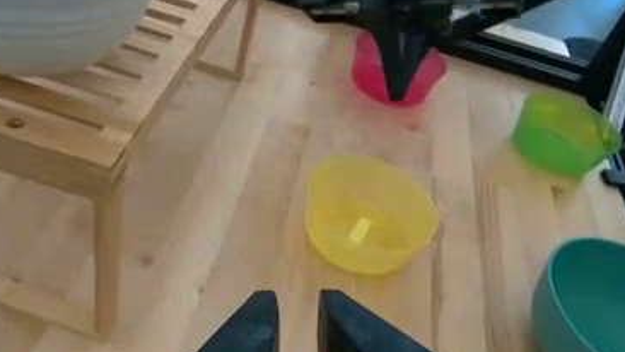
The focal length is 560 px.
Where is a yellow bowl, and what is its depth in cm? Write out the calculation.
Location: (371, 216)
Endpoints: (306, 216), (438, 216)
Apparent span = 438 - 306 = 132 px
Actual span ≈ 11.6 cm
Distance from the camera = focal length · actual span / apparent span = 560 · 11.6 / 132 = 49.2 cm
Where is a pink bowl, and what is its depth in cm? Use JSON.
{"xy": [367, 70], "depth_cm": 68.3}
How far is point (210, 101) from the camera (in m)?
0.613
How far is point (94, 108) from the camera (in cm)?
29.8
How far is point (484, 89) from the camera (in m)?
0.760
